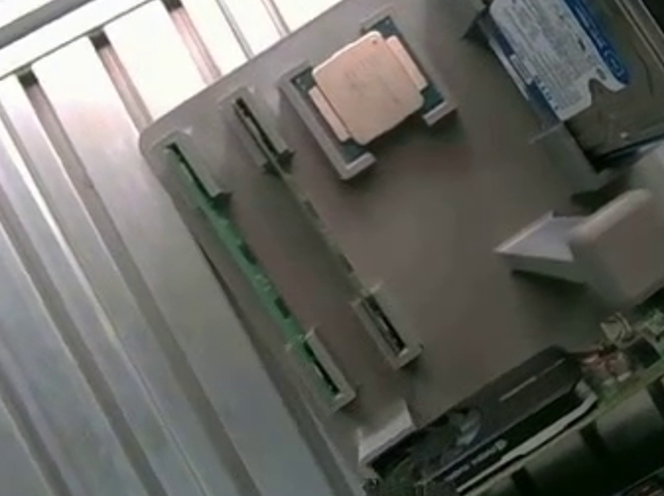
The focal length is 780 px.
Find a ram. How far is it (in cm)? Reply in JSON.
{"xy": [235, 252], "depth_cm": 34.6}
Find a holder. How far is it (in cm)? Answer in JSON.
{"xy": [465, 239], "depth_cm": 37.4}
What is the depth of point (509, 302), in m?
0.374
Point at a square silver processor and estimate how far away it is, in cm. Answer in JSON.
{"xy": [371, 89], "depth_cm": 36.0}
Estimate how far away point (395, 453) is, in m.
0.335
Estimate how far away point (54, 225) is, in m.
0.375
